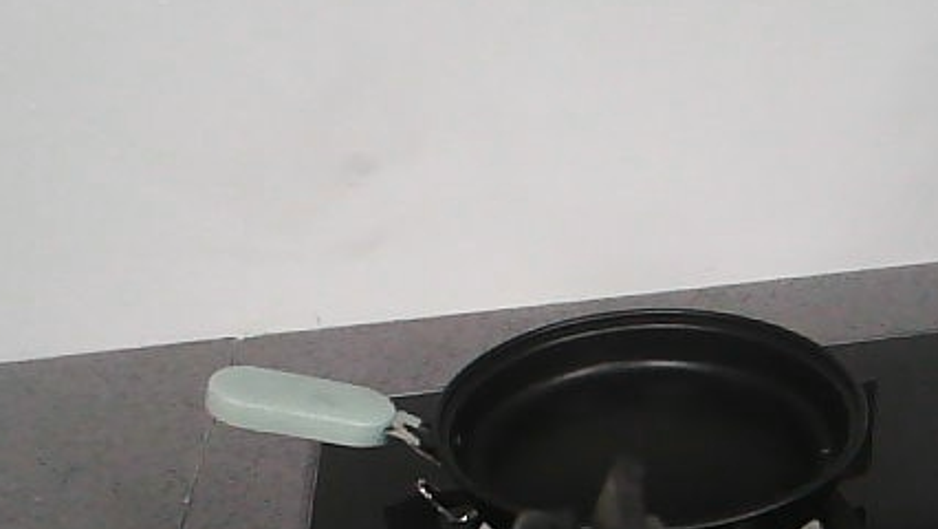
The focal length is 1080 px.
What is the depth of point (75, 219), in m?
0.624
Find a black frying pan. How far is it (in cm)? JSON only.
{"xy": [743, 422], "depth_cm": 44.9}
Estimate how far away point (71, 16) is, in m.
0.573
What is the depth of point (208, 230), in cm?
64.1
